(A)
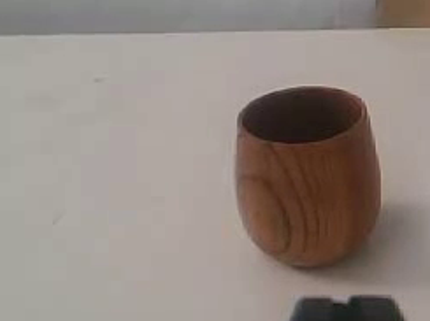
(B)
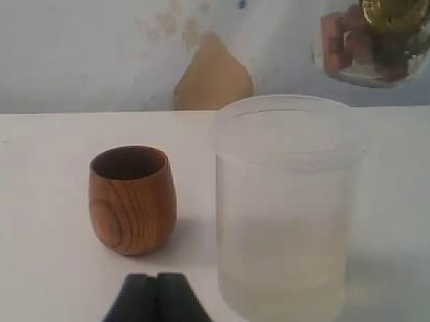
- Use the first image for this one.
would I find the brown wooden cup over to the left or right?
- Right
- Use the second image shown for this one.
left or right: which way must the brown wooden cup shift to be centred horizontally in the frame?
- Right
